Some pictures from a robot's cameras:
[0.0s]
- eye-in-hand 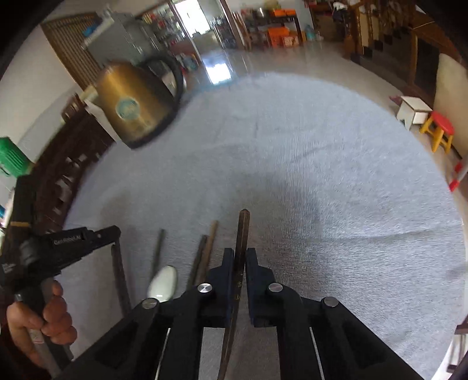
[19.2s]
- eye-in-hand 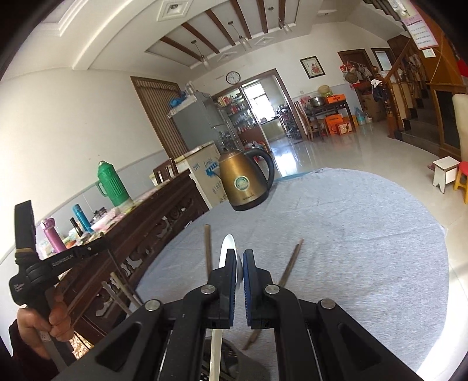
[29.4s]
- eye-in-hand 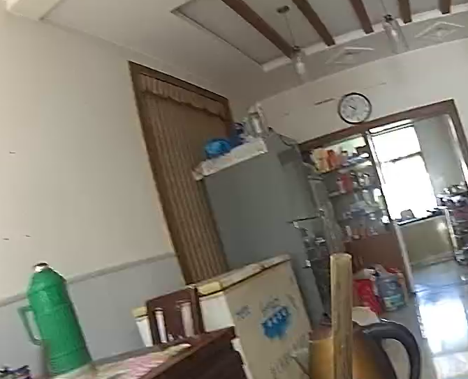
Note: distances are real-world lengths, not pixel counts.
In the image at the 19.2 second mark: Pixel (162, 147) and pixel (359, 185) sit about 2693 mm from each other.
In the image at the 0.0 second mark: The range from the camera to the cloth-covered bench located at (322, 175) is 151 mm.
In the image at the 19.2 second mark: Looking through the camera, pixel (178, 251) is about 629 mm away.
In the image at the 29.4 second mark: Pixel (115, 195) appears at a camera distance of 2586 mm.
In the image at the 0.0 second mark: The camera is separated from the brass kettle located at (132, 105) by 230 mm.
